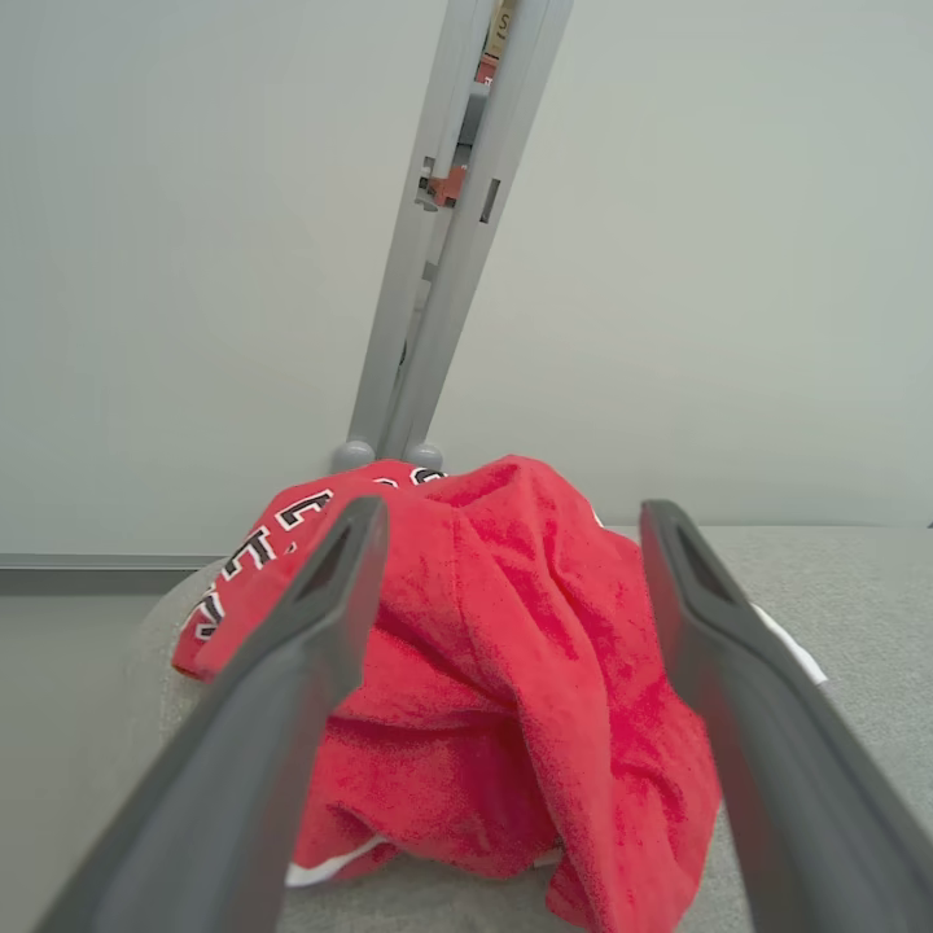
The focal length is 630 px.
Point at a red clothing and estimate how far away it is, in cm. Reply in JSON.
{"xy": [503, 673], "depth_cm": 16.1}
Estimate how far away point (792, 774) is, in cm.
6.2
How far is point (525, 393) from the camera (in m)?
0.645
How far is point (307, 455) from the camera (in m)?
0.611
